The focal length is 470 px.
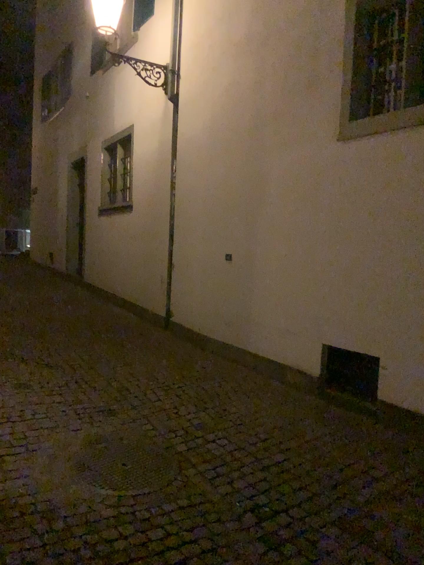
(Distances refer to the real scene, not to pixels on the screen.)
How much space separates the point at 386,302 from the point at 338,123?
1.67 m

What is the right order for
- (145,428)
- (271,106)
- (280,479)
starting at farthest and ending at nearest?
(271,106), (145,428), (280,479)

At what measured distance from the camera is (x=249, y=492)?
2.88m

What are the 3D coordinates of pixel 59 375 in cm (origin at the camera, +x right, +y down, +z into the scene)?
(-151, 99, 470)

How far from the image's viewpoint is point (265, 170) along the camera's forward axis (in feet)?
16.3

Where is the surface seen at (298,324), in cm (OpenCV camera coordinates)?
(86, 48, 463)

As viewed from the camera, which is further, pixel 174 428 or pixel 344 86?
pixel 344 86

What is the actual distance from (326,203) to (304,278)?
2.44 feet

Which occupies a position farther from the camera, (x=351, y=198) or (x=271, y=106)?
(x=271, y=106)

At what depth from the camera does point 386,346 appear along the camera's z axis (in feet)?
12.5

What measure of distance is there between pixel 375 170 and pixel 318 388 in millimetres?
2045

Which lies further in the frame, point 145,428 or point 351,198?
point 351,198

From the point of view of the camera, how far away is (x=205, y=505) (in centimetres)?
273

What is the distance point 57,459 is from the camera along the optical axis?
10.2 ft

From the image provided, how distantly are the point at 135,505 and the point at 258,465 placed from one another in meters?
0.91

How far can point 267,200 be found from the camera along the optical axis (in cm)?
497

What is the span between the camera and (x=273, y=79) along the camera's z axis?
4.83 m

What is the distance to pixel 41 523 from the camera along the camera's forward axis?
2463 mm

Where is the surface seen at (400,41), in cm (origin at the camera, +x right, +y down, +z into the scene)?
(151, -187, 375)

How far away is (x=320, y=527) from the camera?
2.54 m

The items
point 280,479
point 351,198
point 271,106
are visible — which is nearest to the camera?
point 280,479

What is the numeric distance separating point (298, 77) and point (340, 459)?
3491 millimetres

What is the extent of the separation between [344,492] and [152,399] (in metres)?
1.98
